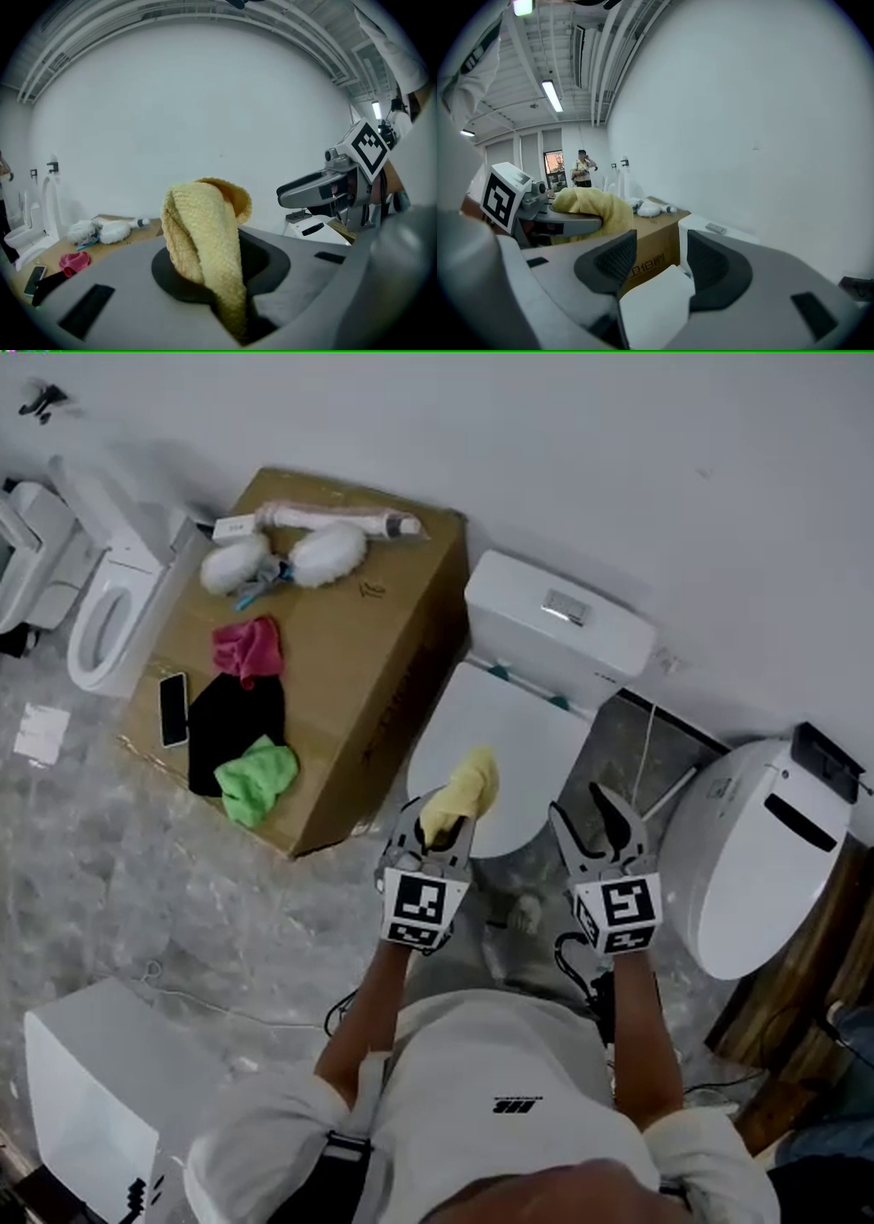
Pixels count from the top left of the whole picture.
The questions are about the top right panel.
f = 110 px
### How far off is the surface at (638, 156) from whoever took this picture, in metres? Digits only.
1.369

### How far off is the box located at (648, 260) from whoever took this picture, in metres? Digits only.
0.566

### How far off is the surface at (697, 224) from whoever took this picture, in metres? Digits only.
0.466

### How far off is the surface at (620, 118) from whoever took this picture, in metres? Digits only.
1.847

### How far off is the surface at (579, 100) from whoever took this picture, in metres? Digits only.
2.183

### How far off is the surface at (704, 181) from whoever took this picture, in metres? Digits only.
0.602

